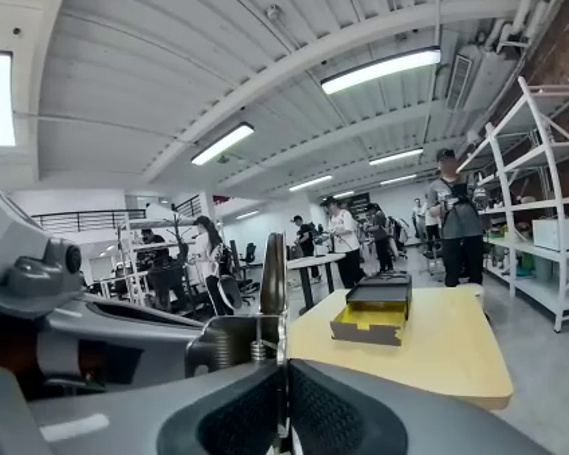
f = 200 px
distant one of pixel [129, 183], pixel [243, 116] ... pixel [129, 183]
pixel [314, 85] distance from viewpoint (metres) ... 6.5
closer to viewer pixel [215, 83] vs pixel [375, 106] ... pixel [215, 83]
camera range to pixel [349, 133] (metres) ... 9.5
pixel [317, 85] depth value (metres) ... 6.5
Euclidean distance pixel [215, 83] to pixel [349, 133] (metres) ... 6.5
